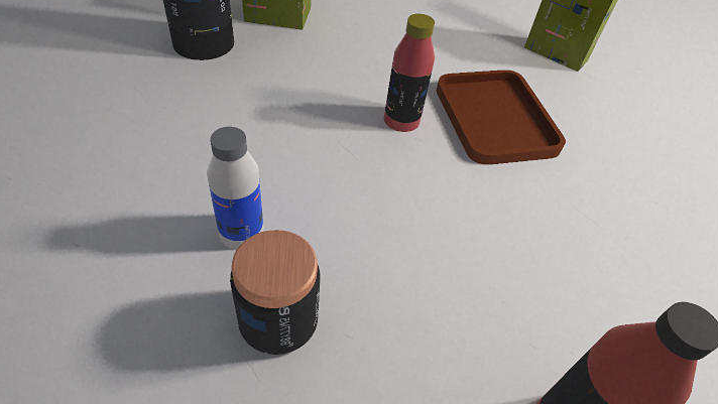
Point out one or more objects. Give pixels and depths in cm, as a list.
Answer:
- jar [275, 291]: 38.6 cm
- box [579, 5]: 72.7 cm
- bottle [410, 75]: 59.6 cm
- tray [498, 117]: 69.2 cm

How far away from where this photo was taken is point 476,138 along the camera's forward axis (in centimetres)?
66.0

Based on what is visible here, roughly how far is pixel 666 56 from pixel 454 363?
65.7 centimetres

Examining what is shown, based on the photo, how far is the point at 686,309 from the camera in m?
0.304

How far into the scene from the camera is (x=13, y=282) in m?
0.475

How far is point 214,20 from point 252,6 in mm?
106

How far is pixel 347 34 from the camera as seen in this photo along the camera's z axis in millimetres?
798

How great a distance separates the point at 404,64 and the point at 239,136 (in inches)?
9.32

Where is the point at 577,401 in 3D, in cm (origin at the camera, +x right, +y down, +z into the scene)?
(15.3, 14.0, 36.6)

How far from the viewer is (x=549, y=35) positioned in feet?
2.554

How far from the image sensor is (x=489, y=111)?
0.699 meters

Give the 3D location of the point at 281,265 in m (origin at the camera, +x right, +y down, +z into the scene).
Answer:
(-0.061, 0.050, 0.401)

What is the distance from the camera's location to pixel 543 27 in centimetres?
77.7

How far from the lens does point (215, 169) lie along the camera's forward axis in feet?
1.470

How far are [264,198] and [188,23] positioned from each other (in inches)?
11.29
